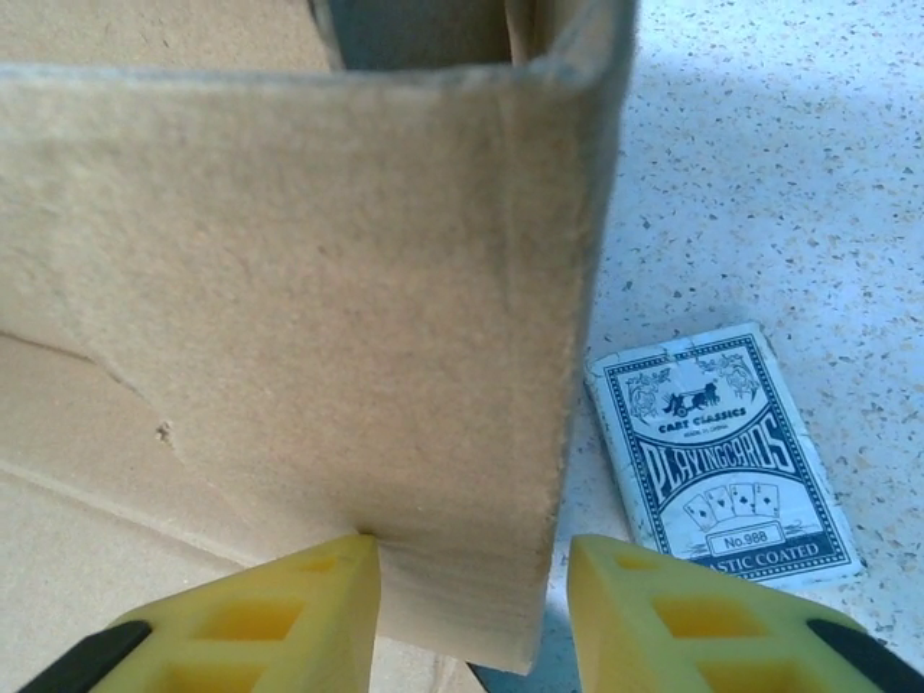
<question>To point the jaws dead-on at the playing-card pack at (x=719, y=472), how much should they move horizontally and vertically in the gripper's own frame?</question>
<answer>Move 83 millimeters right and 47 millimeters down.</answer>
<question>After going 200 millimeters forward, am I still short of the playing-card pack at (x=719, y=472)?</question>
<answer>no</answer>
